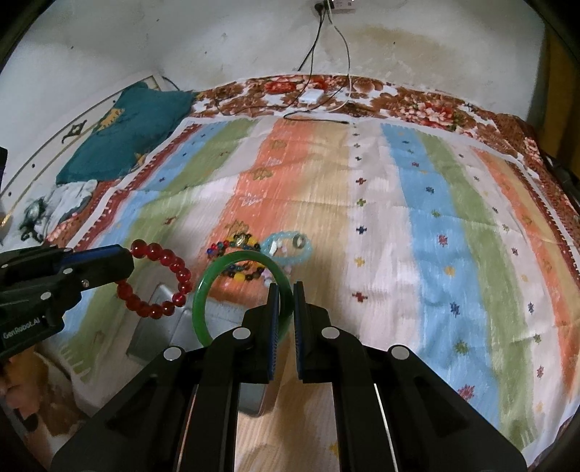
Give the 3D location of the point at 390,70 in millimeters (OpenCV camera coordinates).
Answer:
(435, -721, 685)

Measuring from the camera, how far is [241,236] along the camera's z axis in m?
0.327

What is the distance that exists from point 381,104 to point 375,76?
0.766 feet

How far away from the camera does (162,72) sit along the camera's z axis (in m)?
0.832

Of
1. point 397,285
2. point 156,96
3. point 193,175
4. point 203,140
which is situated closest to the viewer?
point 397,285

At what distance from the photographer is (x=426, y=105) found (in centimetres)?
63.4

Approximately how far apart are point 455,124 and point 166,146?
1.036 m

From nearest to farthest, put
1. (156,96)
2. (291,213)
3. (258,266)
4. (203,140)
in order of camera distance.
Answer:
(258,266)
(291,213)
(203,140)
(156,96)

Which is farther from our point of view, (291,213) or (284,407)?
(291,213)

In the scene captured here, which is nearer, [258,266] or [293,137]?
[258,266]

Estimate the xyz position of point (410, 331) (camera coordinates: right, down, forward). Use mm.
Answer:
(137, 107, 211)

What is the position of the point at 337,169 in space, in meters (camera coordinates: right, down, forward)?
(0.096, -0.137, 0.426)

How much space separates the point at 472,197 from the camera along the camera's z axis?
13.75 inches

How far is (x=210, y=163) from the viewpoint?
19.22 inches

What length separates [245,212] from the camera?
367mm

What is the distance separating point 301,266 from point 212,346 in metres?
0.223

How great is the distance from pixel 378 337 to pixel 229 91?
3.454 ft

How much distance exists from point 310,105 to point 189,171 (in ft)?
1.605

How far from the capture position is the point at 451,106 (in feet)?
2.032

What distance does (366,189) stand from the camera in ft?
1.222

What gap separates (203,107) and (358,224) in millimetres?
834

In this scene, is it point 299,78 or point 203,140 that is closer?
point 203,140

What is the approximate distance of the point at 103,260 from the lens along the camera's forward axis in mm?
100
